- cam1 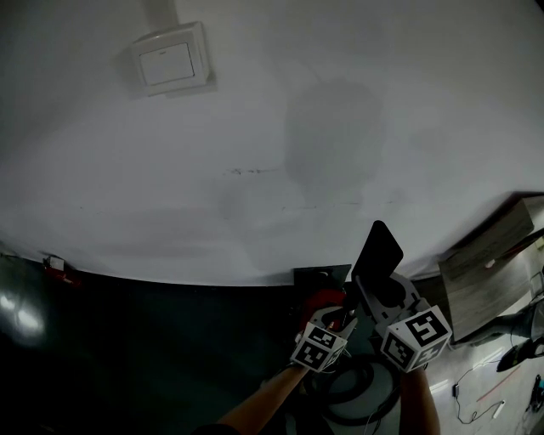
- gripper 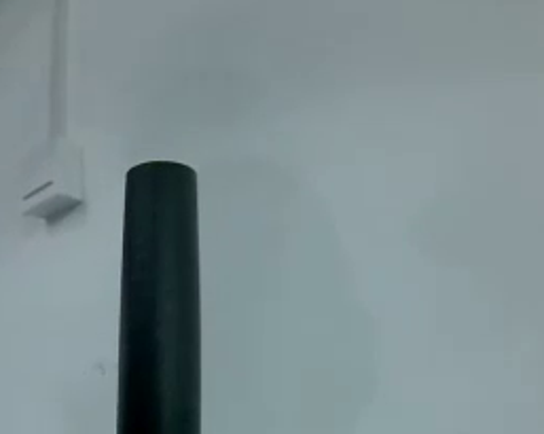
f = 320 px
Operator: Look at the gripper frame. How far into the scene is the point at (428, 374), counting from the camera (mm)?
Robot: 244
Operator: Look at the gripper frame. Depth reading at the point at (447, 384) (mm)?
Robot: 238
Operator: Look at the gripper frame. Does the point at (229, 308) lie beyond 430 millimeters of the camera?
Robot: no
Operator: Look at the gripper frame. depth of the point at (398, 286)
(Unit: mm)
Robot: 271
